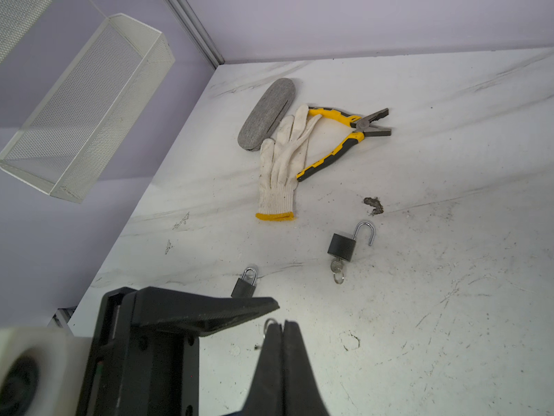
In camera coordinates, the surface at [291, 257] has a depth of 36cm.
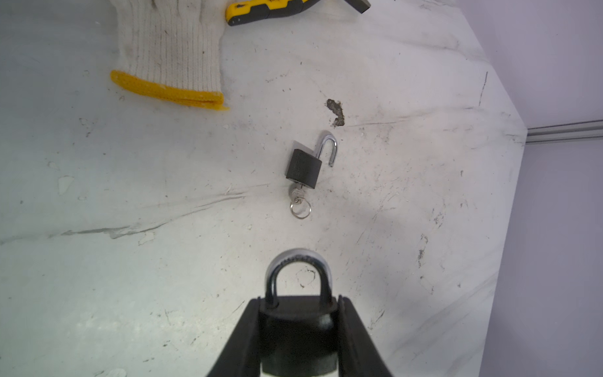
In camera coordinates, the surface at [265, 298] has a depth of 9cm.
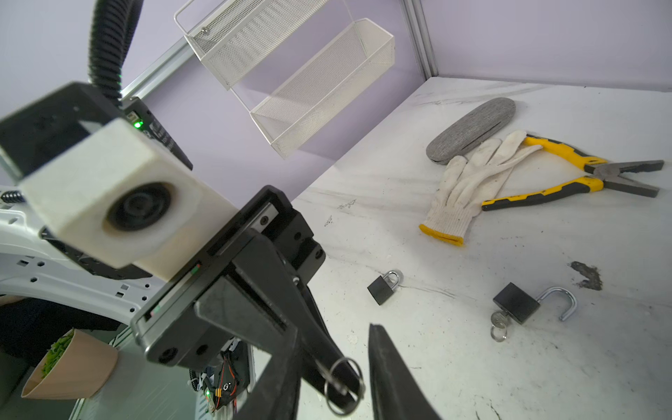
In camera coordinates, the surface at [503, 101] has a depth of 41cm.
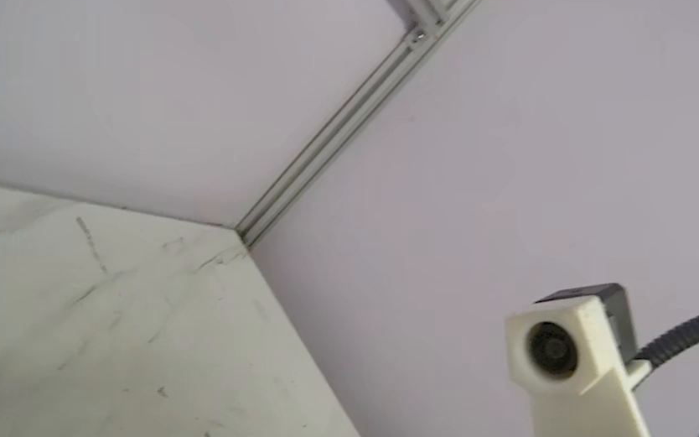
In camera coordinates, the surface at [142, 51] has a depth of 55cm.
